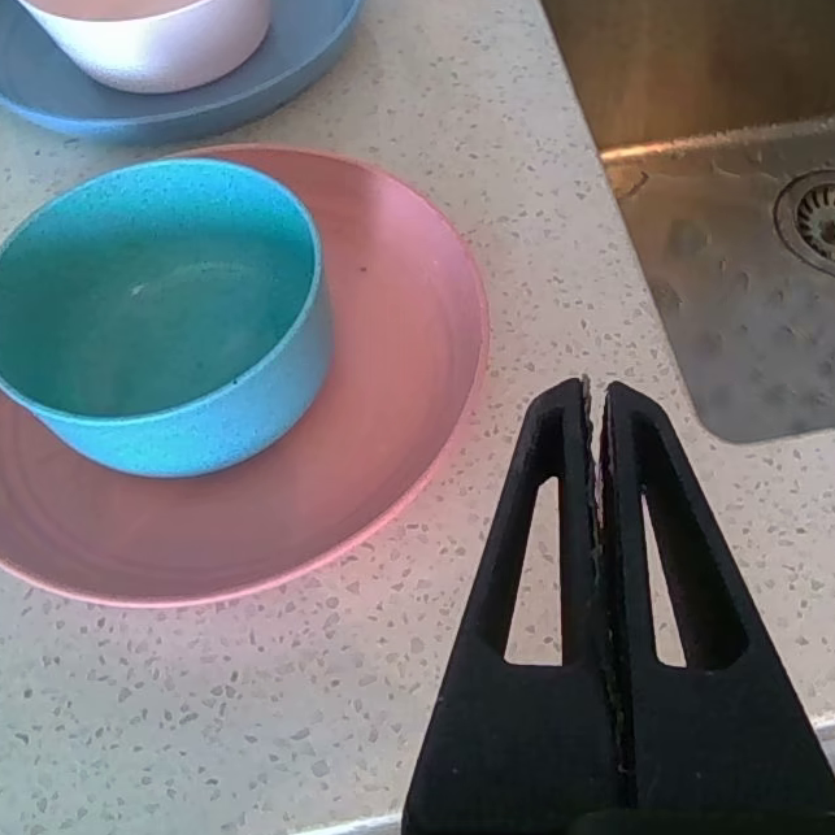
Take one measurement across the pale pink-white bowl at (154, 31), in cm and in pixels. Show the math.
Actual size ≈ 9.6 cm
Endpoints: (47, 31), (266, 31)
Apparent size = 266 - 47 = 219 px
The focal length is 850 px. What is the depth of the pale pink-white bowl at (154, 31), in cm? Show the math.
Depth = focal length × actual size / apparent size = 850 × 9.6 / 219 = 37.3 cm
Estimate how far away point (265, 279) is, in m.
0.330
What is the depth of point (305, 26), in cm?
42.5
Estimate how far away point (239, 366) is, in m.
0.322
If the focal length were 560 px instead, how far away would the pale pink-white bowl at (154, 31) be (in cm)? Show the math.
Depth = focal length × actual size / apparent size = 560 × 9.6 / 219 = 24.5 cm
